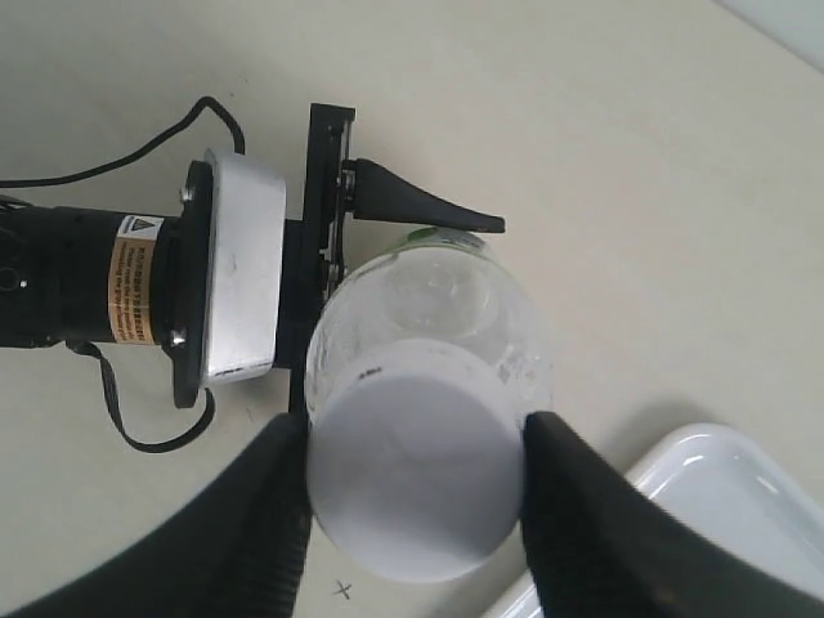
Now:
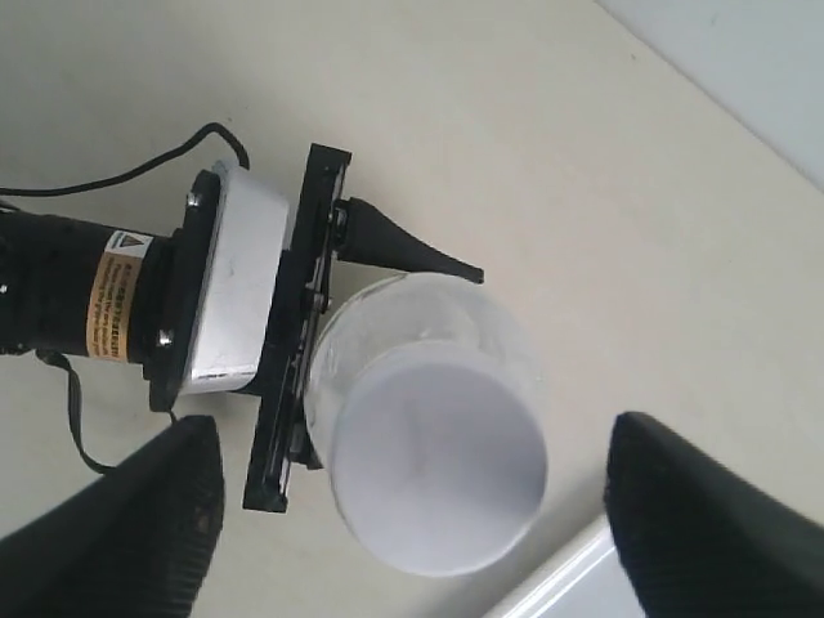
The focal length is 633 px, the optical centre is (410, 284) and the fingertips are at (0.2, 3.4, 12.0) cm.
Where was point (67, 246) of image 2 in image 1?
[80, 236]
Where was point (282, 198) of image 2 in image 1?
[279, 182]
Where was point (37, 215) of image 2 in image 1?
[48, 208]
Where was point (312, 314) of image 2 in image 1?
[328, 285]
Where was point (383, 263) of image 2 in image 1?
[398, 219]
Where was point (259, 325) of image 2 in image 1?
[268, 316]
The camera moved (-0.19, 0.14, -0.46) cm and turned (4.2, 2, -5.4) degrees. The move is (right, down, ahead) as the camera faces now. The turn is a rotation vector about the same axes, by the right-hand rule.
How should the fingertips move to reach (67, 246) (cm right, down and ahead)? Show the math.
In image 1: (80, 236)
Lens distortion: small, but there's too little parallax to triangulate reliably
Estimated depth: about 25.4 cm
Right of the camera: about -13.6 cm
Down from the camera: about -1.5 cm
From the fingertips = (right, down, depth) - fingertips = (-13.6, -1.5, 25.4) - (0.2, 3.4, 12.0) = (-13.8, -4.9, 13.4) cm
Between the fingers? no
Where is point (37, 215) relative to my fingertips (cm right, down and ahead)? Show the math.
In image 1: (48, 208)
Lens distortion: small, but there's too little parallax to triangulate reliably
Estimated depth: about 26.4 cm
Right of the camera: about -15.3 cm
Down from the camera: about -2.8 cm
From the fingertips = (right, down, depth) - fingertips = (-15.3, -2.8, 26.4) - (0.2, 3.4, 12.0) = (-15.5, -6.2, 14.4) cm
Between the fingers? no
